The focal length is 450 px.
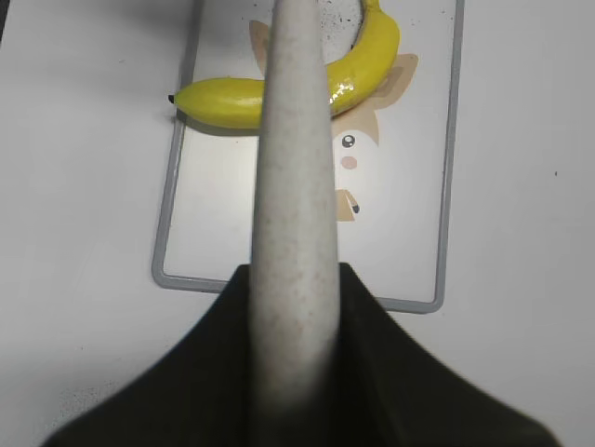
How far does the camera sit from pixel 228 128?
1.113 ft

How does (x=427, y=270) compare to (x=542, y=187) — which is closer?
(x=427, y=270)

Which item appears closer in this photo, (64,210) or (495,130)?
(64,210)

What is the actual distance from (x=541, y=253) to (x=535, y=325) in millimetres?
58

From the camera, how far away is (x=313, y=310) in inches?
3.53

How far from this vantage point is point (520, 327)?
1.204 ft

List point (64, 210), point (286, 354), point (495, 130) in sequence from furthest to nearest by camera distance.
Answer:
point (495, 130), point (64, 210), point (286, 354)

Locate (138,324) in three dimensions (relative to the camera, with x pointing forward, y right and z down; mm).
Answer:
(319, -112, 82)

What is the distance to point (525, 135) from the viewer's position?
1.268 feet

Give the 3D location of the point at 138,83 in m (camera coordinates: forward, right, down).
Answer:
(0.337, -0.118, -0.090)

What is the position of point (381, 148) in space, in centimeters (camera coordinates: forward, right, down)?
(35.9, 6.5, -4.5)

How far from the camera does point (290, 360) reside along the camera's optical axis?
0.288 ft

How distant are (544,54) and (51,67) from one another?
395 mm

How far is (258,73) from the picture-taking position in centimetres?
34.8

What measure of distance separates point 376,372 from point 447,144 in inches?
12.83

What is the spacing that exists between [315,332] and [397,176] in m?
0.283

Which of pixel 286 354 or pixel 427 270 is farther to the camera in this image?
pixel 427 270

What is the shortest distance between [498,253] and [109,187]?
304mm

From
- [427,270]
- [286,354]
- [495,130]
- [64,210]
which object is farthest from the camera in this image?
[495,130]

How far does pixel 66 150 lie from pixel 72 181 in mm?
22

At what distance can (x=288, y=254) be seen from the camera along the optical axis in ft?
0.299

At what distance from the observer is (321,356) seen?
89 mm

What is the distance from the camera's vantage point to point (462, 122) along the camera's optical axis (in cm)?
37.8
